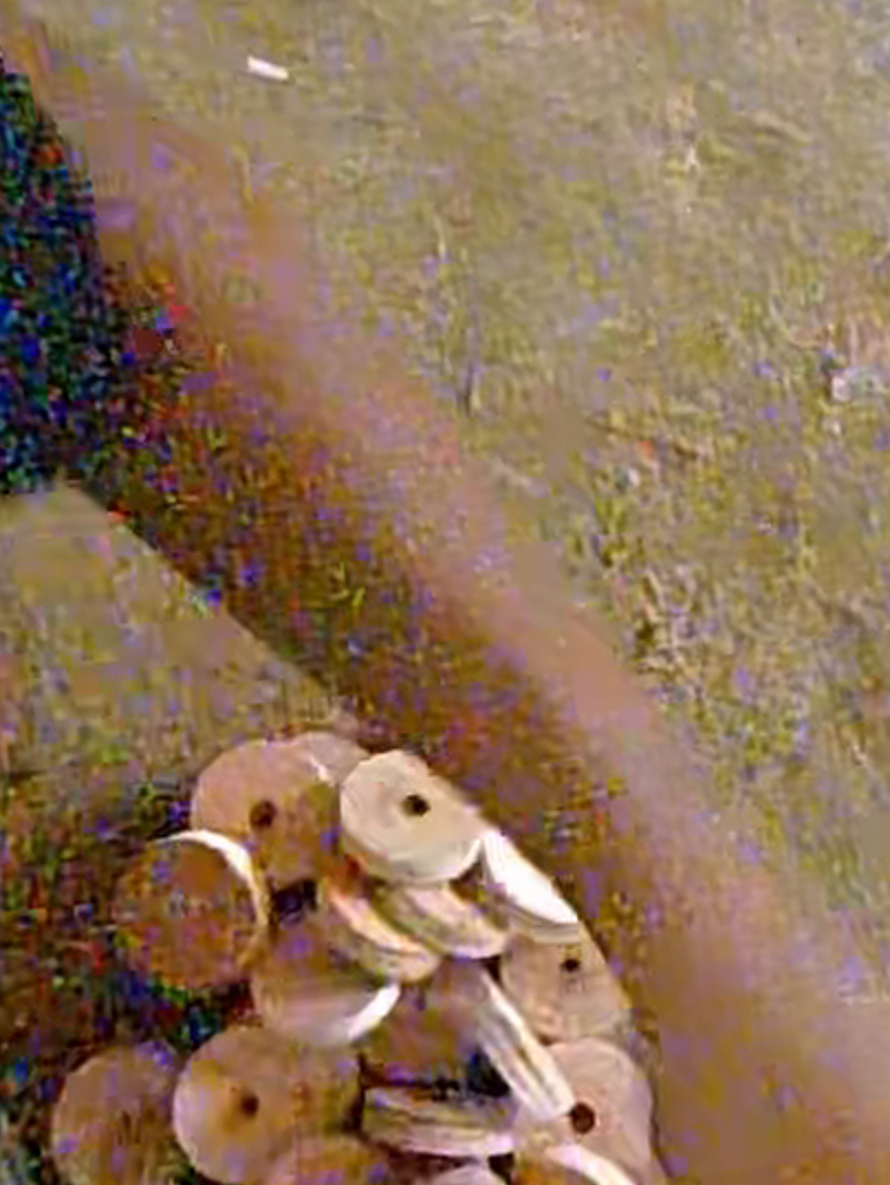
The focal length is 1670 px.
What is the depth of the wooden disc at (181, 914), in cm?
56.2
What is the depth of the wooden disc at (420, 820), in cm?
58.2
